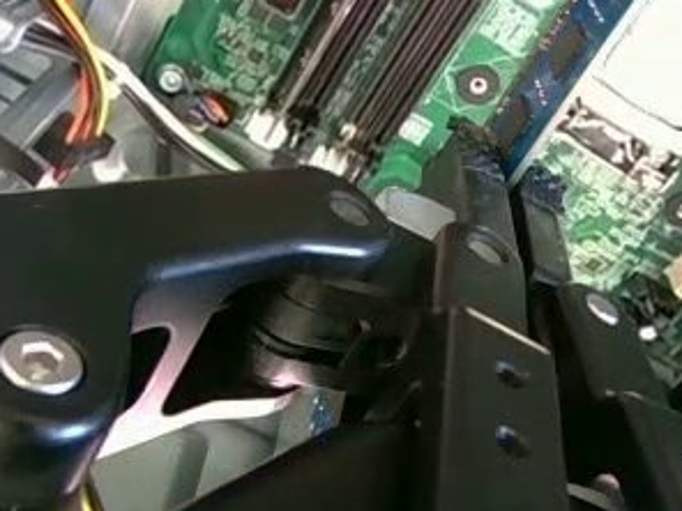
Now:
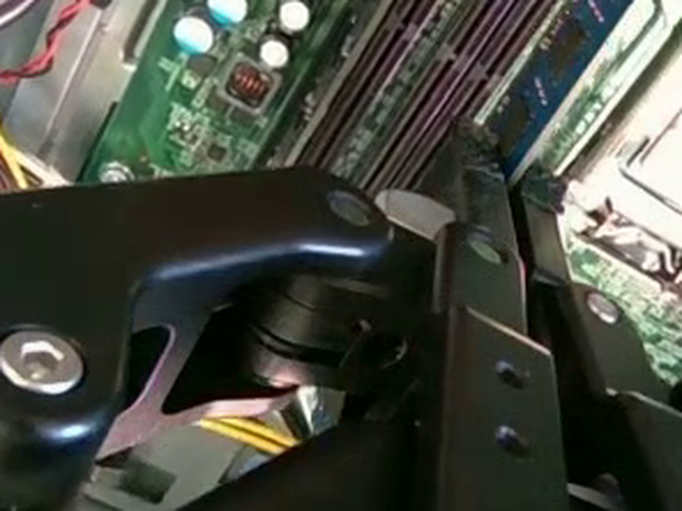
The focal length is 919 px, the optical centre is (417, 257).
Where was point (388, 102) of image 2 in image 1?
[397, 12]
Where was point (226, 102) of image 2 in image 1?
[266, 10]
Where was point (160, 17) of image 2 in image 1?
out of view
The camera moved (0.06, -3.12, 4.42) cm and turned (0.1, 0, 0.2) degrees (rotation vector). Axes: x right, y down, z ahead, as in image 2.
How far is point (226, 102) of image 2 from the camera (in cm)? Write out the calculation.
Same point in image 1: (266, 10)
Lens distortion: small
Without the rotation = (266, 10) rotated by (-0.1, 0, -0.2) degrees = (265, 12)
Parallax in y = 12 - 102 = -90 px
Pixels from centre = 12 - 257 = -245 px
Depth = (focal length · move down - pixels from centre · move ahead) / parallax = (919 · (-3.12) - (-245) · 4.42) / (-90) = (-2867.28 - (-1082.9)) / (-90) = -1784.38 / (-90) = 19.8 cm
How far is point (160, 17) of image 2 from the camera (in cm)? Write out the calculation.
Same point in image 1: out of view, so can't triangulate
Estimated depth ≈ 18.7 cm
